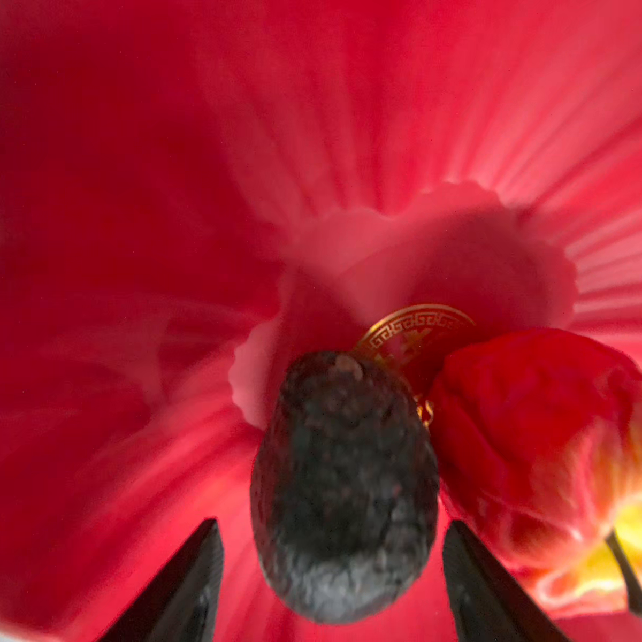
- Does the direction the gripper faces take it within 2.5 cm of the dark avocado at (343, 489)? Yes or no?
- Yes
